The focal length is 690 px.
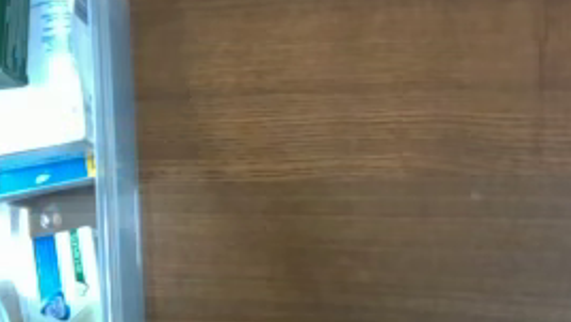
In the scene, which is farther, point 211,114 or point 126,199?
point 211,114

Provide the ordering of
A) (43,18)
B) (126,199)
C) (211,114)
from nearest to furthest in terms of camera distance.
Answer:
(43,18), (126,199), (211,114)

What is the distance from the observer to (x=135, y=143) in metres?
0.420

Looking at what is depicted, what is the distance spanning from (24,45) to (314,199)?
0.600 feet

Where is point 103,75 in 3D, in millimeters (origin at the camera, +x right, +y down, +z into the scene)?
(-89, -42, 334)

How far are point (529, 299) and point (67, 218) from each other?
0.273 m

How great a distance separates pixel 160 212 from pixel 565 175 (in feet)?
0.757

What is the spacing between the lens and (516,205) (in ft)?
1.332

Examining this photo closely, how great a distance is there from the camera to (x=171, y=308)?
0.405 metres

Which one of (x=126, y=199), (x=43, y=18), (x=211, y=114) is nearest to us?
(x=43, y=18)

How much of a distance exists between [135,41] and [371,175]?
0.167m

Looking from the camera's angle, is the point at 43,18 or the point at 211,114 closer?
the point at 43,18

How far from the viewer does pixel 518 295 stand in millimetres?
399

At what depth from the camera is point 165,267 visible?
40.9 centimetres

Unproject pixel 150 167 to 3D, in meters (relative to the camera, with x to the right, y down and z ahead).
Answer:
(-0.084, 0.004, 0.419)

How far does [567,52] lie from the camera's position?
1.371ft

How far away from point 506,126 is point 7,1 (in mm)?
278

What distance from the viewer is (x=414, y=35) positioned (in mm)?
423

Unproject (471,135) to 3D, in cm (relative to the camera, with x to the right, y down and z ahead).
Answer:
(10.4, -1.4, 41.3)

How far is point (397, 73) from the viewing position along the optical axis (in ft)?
1.379

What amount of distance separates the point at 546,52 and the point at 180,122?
21.3cm

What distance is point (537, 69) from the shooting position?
41.7 centimetres

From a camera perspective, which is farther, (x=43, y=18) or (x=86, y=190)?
(x=86, y=190)
